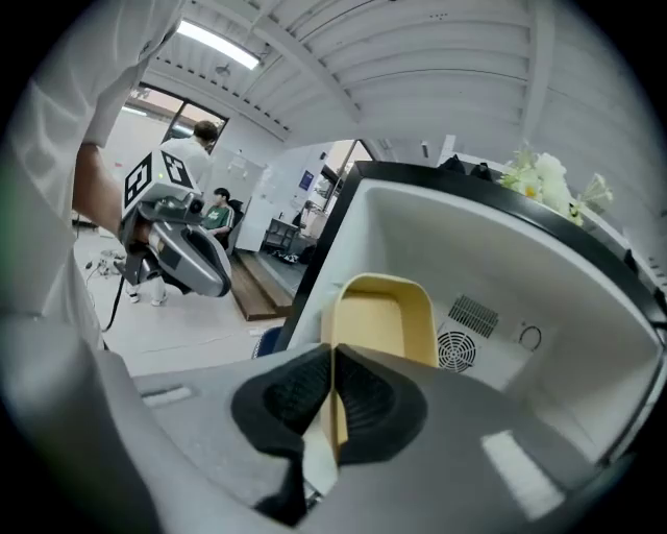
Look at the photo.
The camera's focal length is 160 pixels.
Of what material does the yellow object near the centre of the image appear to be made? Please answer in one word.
Plastic
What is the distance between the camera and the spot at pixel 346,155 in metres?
4.27 m
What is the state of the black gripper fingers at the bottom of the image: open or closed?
Closed on an object
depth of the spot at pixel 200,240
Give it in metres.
0.16 m
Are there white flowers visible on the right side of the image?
Yes, there are white flowers visible on the right side.
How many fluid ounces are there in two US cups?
There are 16 US fluid ounces in two US cups.
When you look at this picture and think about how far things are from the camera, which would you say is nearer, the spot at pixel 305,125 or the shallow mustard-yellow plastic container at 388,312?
The shallow mustard-yellow plastic container at 388,312
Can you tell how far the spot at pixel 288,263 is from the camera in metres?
3.75 m
